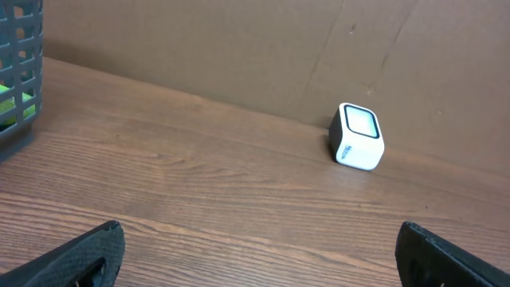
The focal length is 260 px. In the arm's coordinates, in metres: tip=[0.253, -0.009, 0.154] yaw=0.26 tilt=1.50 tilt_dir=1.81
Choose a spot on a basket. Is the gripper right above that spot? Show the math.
Basket: at (29, 60)
Where the gripper would land: below the image
Error right in the image ≈ -0.241 m
Error up in the image ≈ 0.223 m
Image right, in the arm's axes = (cos(yaw), sin(yaw)) = (cos(0.26), sin(0.26)) = (0.966, 0.257)
Image up, in the arm's axes = (-sin(yaw), cos(yaw)) = (-0.257, 0.966)
Move = error right · image right + error up · image up = -0.241 · (0.966, 0.257) + 0.223 · (-0.257, 0.966) = (-0.290, 0.153) m
Goal = tip + move = (0.253, -0.009) + (-0.290, 0.153) = (-0.037, 0.144) m
Distance to move = √((-0.290)² + 0.153²) = 0.328 m
Lined up (within 0.02 m)? 0.328 ≥ 0.02, so no
